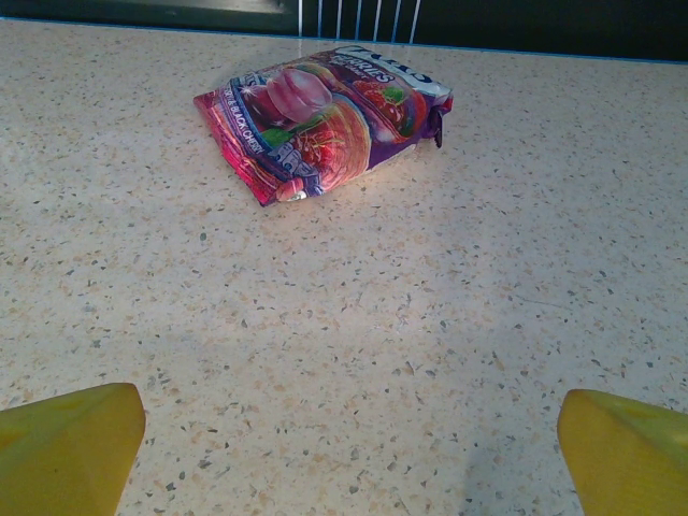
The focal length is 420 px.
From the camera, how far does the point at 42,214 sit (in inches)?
8.49

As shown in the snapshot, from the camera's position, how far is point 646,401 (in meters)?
0.18

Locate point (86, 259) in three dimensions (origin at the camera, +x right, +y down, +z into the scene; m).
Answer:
(-0.124, 0.001, 0.200)

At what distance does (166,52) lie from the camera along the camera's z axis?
34.1 cm

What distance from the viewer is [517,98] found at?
0.34m

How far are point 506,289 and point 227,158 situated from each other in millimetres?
170

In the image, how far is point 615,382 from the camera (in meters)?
0.18

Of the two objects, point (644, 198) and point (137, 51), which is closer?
point (644, 198)

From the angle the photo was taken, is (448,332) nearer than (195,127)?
Yes

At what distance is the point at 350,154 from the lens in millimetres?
229

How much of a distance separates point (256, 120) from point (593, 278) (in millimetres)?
204

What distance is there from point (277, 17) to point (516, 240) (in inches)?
12.54

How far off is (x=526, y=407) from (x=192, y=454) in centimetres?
13.1

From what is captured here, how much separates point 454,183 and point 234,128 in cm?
13.6

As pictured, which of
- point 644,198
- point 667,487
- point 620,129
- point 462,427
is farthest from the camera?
point 620,129

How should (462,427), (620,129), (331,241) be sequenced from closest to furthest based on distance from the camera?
(462,427)
(331,241)
(620,129)

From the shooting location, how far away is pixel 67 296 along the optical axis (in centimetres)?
18.6

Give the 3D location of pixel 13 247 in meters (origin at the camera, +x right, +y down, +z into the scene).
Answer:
(-0.160, -0.005, 0.200)

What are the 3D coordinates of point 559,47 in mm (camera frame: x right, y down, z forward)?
(229, -223, 441)

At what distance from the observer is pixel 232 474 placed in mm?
146

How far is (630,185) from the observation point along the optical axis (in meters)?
0.28

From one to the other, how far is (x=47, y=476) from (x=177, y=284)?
0.441 feet

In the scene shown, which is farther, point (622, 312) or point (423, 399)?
point (622, 312)
